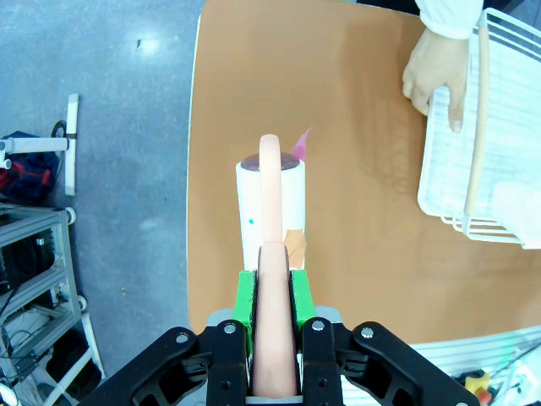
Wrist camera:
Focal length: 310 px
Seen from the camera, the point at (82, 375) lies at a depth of 127.5 cm.
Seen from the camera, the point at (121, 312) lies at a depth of 137.4 cm.
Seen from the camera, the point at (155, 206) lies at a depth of 127.5 cm.
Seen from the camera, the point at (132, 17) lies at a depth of 113.4 cm.
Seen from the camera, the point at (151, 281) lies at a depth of 133.5 cm.
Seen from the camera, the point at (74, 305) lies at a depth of 126.1 cm.
